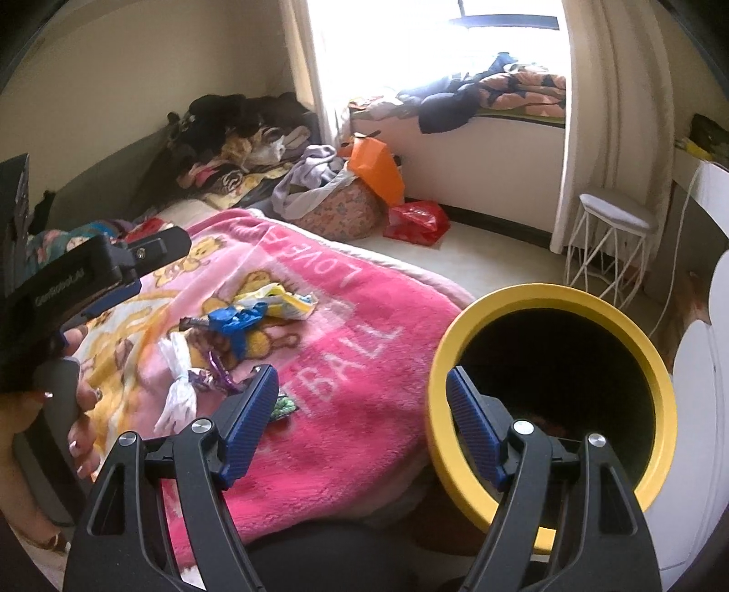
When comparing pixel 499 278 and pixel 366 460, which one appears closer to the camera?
pixel 366 460

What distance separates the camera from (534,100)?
2.744ft

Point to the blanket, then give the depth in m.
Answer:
(342, 364), 0.284 m

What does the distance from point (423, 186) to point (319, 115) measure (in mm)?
854

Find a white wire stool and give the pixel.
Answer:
(611,246)

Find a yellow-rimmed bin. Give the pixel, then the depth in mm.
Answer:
(551,301), 263 mm

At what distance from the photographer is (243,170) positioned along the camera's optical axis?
1.553 metres

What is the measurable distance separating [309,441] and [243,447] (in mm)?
170

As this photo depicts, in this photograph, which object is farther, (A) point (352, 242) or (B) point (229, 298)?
(A) point (352, 242)

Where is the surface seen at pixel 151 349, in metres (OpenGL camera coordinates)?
(-0.312, -0.075, -0.321)

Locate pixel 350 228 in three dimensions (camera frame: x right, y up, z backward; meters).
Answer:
(-0.068, 0.399, -1.552)

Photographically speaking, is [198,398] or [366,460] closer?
[366,460]

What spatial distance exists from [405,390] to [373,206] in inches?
56.97

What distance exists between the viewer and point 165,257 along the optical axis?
11.7cm

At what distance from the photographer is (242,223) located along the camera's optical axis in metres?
0.686

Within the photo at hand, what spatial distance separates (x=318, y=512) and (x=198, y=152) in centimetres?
186.1

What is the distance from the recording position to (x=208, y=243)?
644 mm

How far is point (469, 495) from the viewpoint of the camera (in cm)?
13.6

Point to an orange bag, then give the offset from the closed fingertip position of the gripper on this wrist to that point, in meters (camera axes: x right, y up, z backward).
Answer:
[376,169], offset (0.075, 0.747, -1.283)

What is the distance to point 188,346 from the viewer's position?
329 millimetres

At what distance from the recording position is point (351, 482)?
201 mm

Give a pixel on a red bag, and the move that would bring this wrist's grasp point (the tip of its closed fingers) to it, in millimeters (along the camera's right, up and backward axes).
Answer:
[415, 219], offset (283, 468, -1321)
